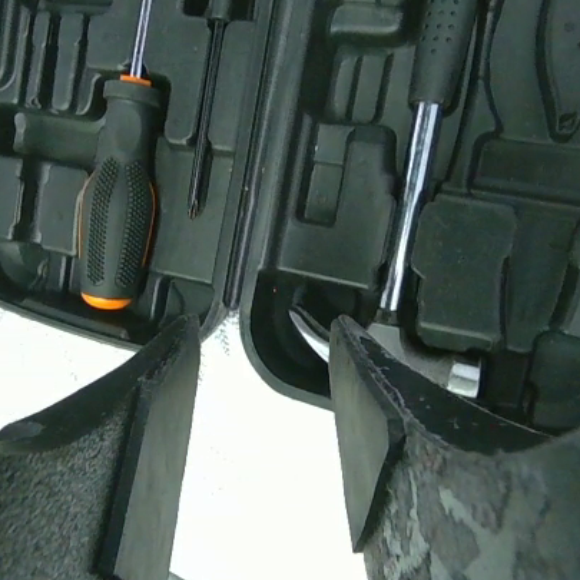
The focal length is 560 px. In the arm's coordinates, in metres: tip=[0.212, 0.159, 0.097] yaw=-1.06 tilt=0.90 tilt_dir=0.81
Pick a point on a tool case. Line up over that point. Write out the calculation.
Tool case: at (564, 259)
Spot straight below the gripper: (330, 301)
Gap right in the picture ≈ 0.082 m
Gap up in the picture ≈ 0.017 m
Picture right, in the arm's axes = (cos(yaw), sin(yaw)) = (cos(-1.06), sin(-1.06)) = (0.489, -0.872)
Picture up, in the arm's axes = (-sin(yaw), cos(yaw)) = (0.872, 0.489)
Move = gap right * picture right + gap up * picture up = 0.082 * (0.489, -0.872) + 0.017 * (0.872, 0.489) = (0.055, -0.063) m
New position = tip + move = (0.212, 0.159) + (0.055, -0.063) = (0.267, 0.096) m
Distance to move = sqrt(0.055^2 + (-0.063)^2) = 0.084 m
Lined up already (within 0.02 m)? 0.084 >= 0.02, so no
